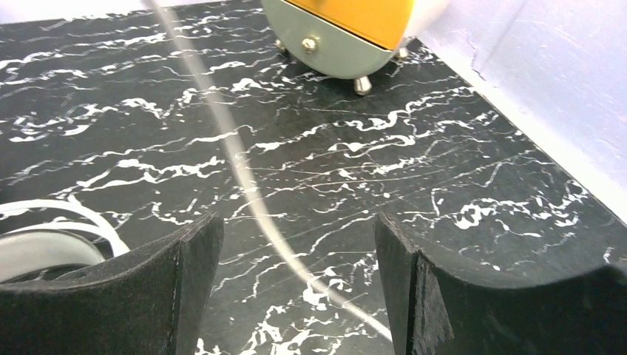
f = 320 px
**For this image, determine the depth of the surface at column 131, row 62. (in cm)**
47.4 centimetres

**Does the surface at column 300, row 149 fall at a range of less than 60 centimetres from the camera? (Y/N)**
Y

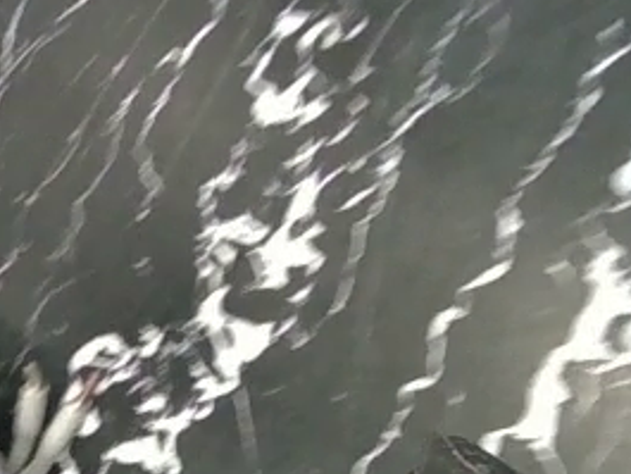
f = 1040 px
**For this image, determine the depth of the surface at column 89, row 422. (in cm)**
35.5 centimetres

**Does the surface at column 248, row 337 fall at a range of less than 70 centimetres from the camera? (Y/N)**
Y

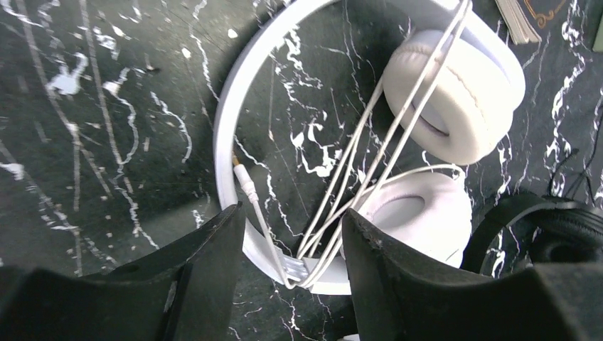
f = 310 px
**For this image, determine the depth of the surface at column 568, row 216. (in cm)**
31.7 centimetres

**Does the surface at column 176, row 177 fall at a range of less than 7 centimetres from the camera? (Y/N)**
N

